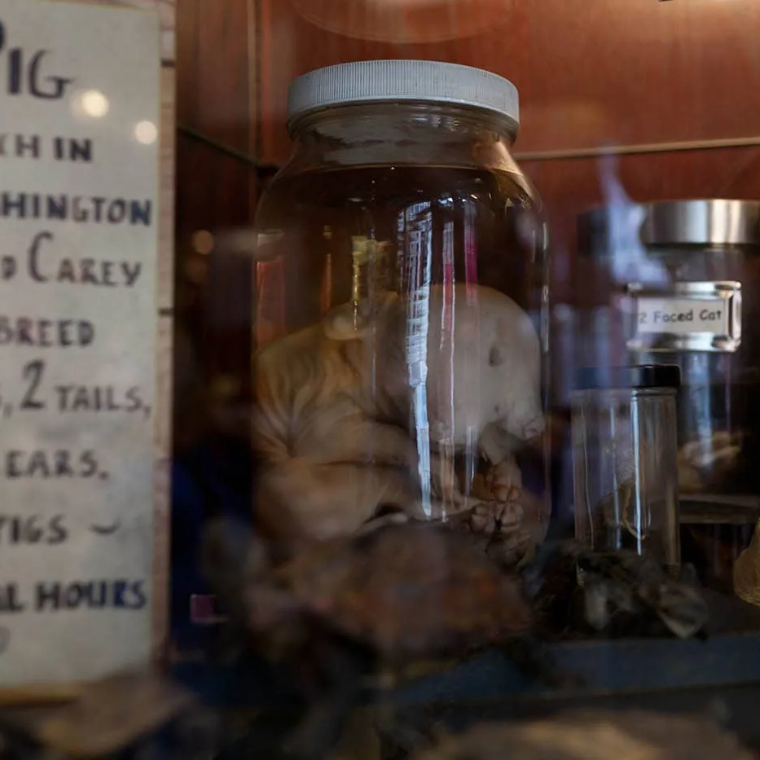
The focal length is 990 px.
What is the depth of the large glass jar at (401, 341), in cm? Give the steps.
Edge pixels: (398, 59), (398, 522)
True span ≈ 26.2 cm
Span in the image = 522 - 59 = 463 px
Depth = focal length × true span / span in the image = 990 × 26.2 / 463 = 56.0 cm
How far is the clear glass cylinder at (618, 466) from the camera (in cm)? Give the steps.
Edge pixels: (625, 366), (624, 550)
True span ≈ 11.4 cm
Span in the image = √((625 - 624)² + (550 - 366)²) = 184 px
Depth = focal length × true span / span in the image = 990 × 11.4 / 184 = 61.3 cm
